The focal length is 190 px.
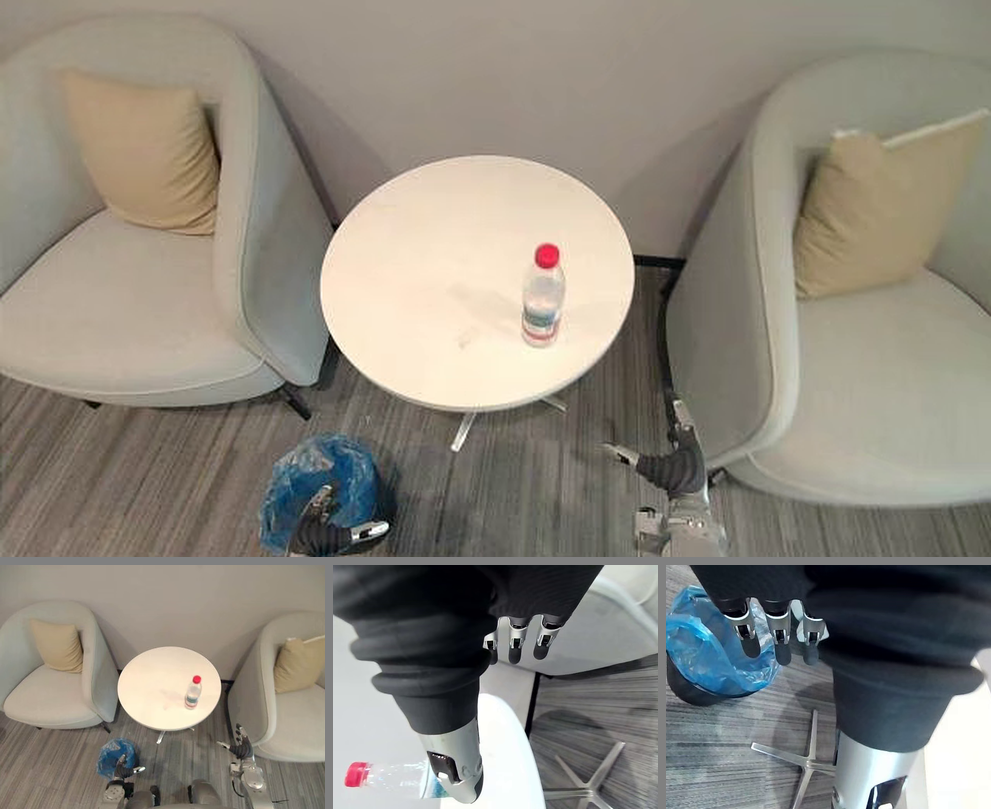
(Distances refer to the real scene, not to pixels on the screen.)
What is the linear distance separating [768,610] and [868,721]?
4.00 inches

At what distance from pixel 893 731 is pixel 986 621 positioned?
0.146ft

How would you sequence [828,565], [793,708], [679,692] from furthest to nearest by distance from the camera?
1. [793,708]
2. [679,692]
3. [828,565]

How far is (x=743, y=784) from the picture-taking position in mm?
652

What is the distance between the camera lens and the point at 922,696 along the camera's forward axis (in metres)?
0.065

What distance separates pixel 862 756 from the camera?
0.271 feet

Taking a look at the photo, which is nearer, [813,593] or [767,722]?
[813,593]

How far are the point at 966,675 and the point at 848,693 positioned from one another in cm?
4.1

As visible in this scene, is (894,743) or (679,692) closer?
(894,743)

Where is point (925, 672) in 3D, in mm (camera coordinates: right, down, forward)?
(30, -4, 62)

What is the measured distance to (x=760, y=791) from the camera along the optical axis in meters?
0.682

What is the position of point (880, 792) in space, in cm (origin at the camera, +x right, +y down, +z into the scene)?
(2.4, 5.0, 9.1)

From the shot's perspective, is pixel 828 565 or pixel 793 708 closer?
pixel 828 565

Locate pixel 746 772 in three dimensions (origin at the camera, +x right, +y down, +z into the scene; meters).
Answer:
(-0.289, 0.302, 0.665)

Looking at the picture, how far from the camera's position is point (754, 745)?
0.704m

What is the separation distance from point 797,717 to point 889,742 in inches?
30.82

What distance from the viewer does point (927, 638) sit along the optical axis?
6.0 centimetres

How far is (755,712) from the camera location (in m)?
0.728

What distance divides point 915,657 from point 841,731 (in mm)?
46

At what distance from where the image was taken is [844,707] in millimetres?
77

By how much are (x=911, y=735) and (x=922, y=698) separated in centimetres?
1.9

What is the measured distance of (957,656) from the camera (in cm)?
6.5

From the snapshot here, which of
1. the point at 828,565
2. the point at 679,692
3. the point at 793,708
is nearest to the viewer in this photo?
the point at 828,565
